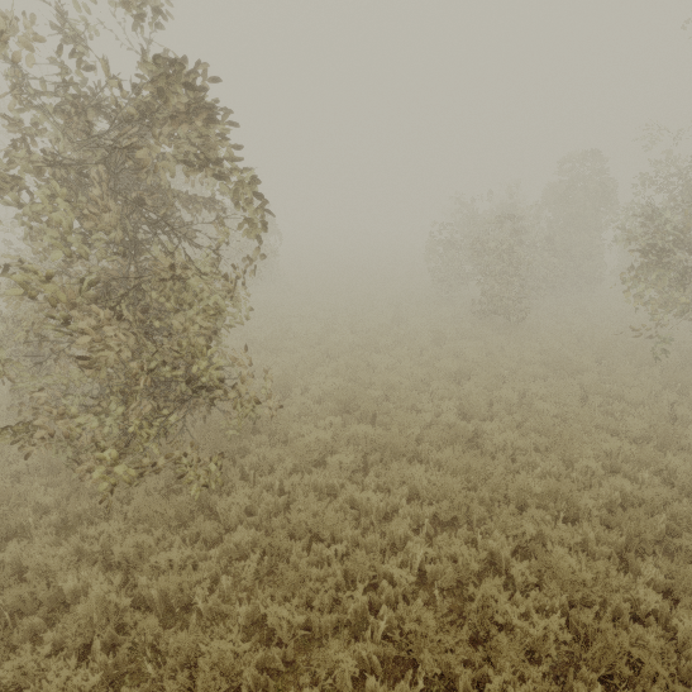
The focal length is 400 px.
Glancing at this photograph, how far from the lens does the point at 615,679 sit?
13.7ft

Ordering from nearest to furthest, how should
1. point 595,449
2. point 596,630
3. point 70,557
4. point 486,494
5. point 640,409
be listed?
point 596,630
point 70,557
point 486,494
point 595,449
point 640,409

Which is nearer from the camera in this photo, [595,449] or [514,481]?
[514,481]

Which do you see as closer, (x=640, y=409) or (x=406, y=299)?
(x=640, y=409)

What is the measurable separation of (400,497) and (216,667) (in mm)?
3842

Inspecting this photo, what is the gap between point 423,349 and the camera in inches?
570

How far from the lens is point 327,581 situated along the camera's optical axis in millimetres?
5620

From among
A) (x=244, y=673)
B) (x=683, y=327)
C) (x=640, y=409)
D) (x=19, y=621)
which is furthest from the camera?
(x=683, y=327)

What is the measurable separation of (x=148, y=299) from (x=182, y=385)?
1439 millimetres

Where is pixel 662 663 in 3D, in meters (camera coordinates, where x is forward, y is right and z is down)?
(4.43, 3.62, 3.63)

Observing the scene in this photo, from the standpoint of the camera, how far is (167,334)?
5934 millimetres

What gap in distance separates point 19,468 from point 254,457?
4294mm

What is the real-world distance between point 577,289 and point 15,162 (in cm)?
2407

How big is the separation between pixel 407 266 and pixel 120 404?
2969 centimetres

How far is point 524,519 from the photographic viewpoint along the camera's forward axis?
255 inches

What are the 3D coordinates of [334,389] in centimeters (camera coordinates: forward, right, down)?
(1166, -30, 125)

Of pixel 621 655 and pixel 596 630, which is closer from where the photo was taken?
pixel 621 655

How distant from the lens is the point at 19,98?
4729mm

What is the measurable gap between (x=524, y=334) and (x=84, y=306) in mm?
14211

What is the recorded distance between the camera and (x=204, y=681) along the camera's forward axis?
4060 millimetres

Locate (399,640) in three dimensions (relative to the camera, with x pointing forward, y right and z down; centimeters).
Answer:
(451, 61, 334)

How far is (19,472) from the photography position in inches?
316

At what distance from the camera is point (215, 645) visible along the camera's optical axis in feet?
14.2
